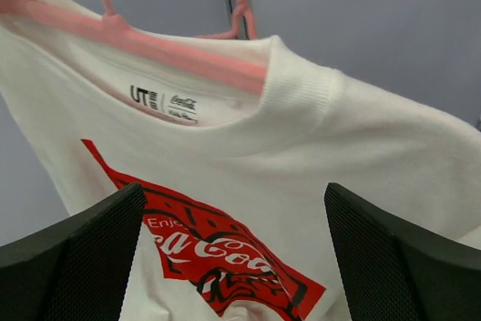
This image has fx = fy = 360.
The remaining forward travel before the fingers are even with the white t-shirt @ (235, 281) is 0.071 m.
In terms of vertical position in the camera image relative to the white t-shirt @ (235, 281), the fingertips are further up.
